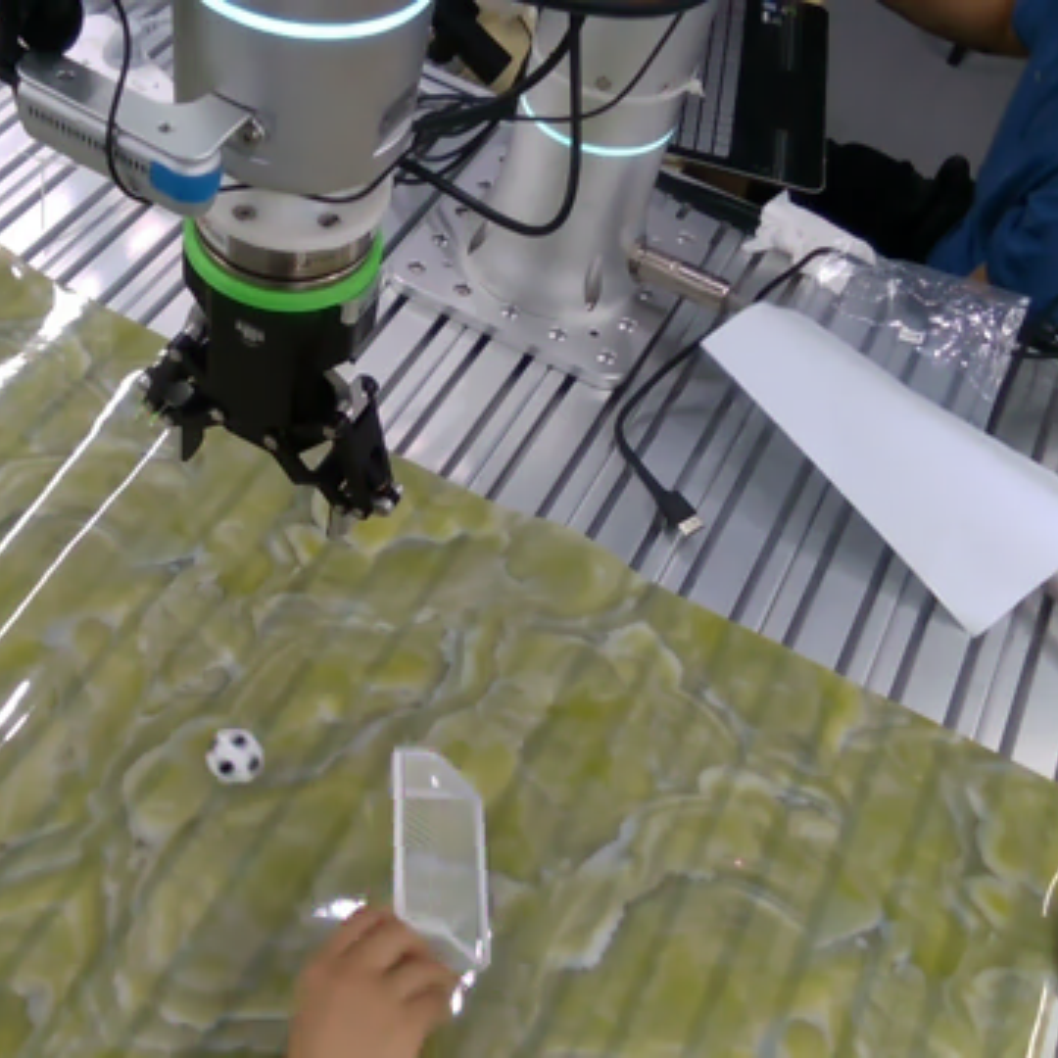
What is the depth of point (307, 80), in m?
0.48
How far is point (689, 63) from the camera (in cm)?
98.3
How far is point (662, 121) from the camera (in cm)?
101.7
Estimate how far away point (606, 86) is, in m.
0.98
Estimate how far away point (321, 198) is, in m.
0.53
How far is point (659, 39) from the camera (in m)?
0.95
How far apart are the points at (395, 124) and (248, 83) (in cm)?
6.3
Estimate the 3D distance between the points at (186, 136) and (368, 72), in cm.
8.5
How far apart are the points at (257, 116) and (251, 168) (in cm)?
2.5
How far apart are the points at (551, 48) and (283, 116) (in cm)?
56.6
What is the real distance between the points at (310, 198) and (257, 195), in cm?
2.1
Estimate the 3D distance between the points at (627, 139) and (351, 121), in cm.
57.6
